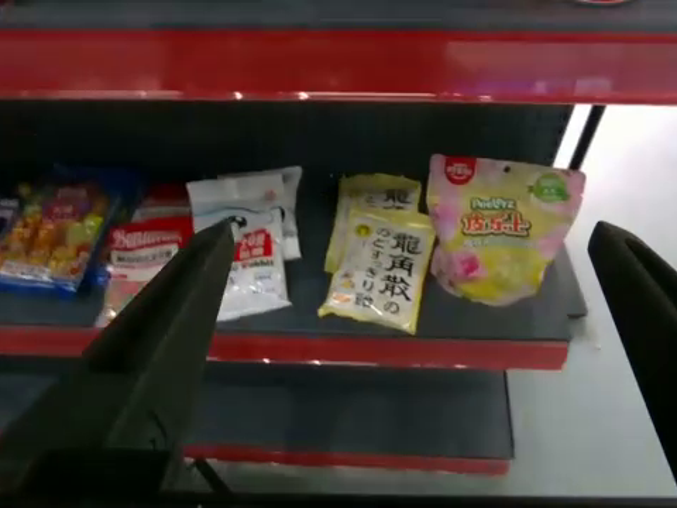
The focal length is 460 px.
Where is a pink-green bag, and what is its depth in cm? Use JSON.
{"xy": [501, 230], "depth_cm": 56.1}
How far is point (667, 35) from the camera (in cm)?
27.0
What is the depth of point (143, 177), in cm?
78.8
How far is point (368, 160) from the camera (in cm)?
76.0
